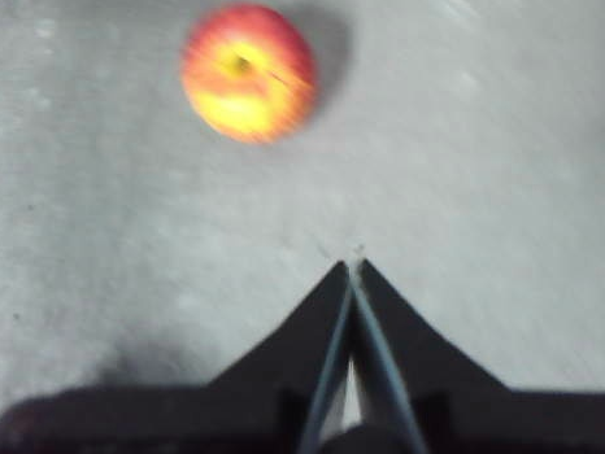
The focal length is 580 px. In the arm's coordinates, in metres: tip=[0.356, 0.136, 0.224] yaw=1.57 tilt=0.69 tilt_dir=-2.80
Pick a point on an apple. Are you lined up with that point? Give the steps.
Apple: pixel (248, 69)
Spot straight below the gripper: (456, 318)
Error right in the picture ≈ -0.098 m
Error up in the picture ≈ 0.127 m
Picture right, in the arm's axes = (cos(yaw), sin(yaw)) = (cos(1.57), sin(1.57)) = (0.001, 1.000)
Picture up, in the arm's axes = (-sin(yaw), cos(yaw)) = (-1.000, 0.001)
Move = error right × picture right + error up × picture up = -0.098 × (0.001, 1.000) + 0.127 × (-1.000, 0.001) = (-0.127, -0.098) m
New position = tip + move = (0.356, 0.136) + (-0.127, -0.098) = (0.229, 0.038) m
Distance to move = √((-0.127)² + (-0.098)²) = 0.160 m
Lined up (within 0.02 m)? 0.160 ≥ 0.02, so no
